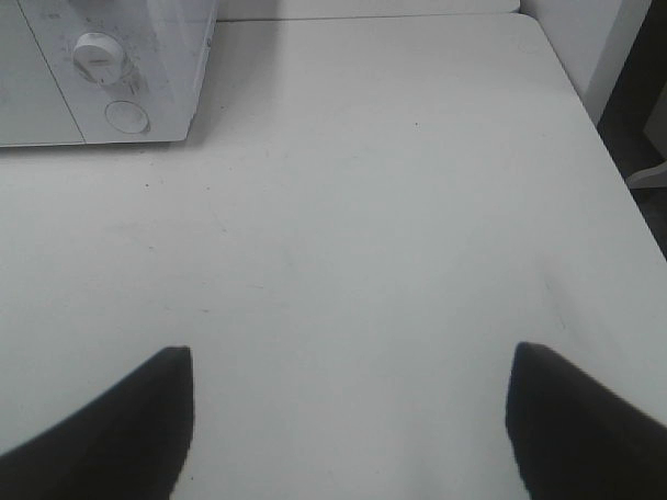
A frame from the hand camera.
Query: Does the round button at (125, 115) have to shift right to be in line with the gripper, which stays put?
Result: Yes
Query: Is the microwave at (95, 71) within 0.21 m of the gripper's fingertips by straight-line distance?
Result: No
